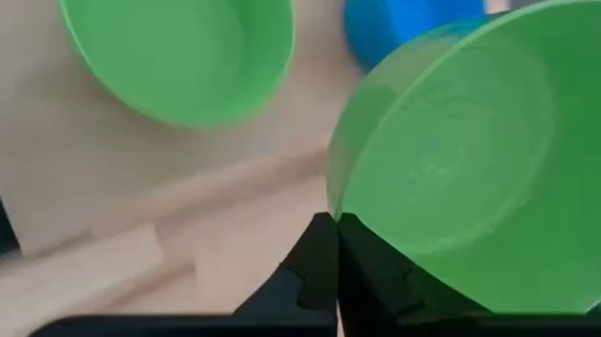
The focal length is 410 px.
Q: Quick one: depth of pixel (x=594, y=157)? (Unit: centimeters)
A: 15.8
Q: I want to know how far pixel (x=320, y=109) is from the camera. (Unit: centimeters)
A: 31.4
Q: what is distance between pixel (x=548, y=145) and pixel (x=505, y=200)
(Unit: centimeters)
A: 2.9
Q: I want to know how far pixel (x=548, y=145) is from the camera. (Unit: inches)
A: 6.7
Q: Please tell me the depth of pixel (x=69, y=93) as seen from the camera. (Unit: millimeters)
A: 216
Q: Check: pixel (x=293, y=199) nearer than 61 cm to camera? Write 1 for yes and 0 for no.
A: 1
